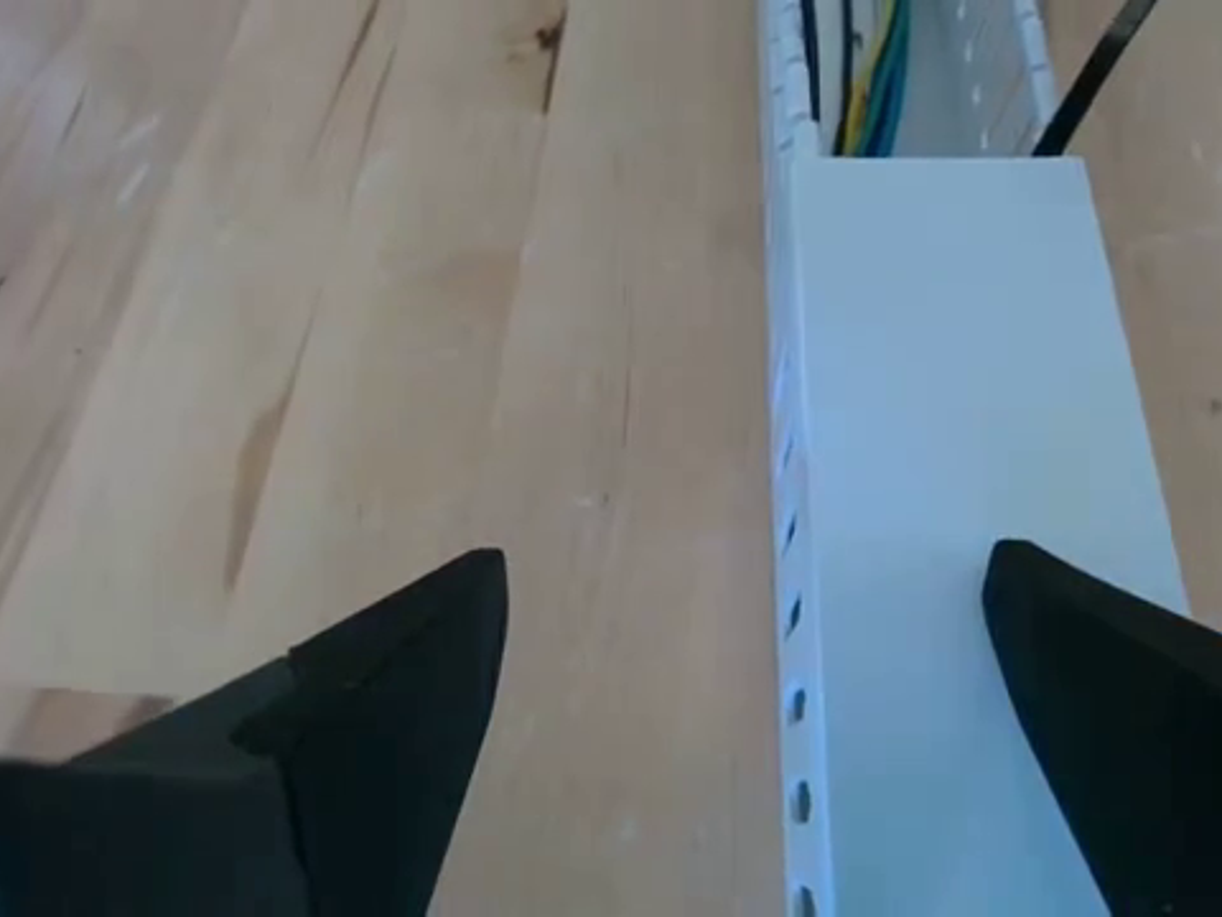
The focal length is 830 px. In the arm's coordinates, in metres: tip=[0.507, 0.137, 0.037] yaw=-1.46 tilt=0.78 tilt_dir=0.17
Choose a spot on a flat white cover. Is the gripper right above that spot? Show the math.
Flat white cover: at (963, 510)
Going straight down, the gripper lands at: (755, 664)
Error right in the image ≈ 0.025 m
Error up in the image ≈ 0.009 m
Image right, in the arm's axes = (cos(yaw), sin(yaw)) = (cos(-1.46), sin(-1.46)) = (0.111, -0.994)
Image up, in the arm's axes = (-sin(yaw), cos(yaw)) = (0.994, 0.111)
Move = error right × image right + error up × image up = 0.025 × (0.111, -0.994) + 0.009 × (0.994, 0.111) = (0.012, -0.024) m
Goal = tip + move = (0.507, 0.137) + (0.012, -0.024) = (0.519, 0.113) m
Distance to move = √(0.012² + (-0.024)²) = 0.027 m
Lined up (within 0.02 m)? 0.027 ≥ 0.02, so no
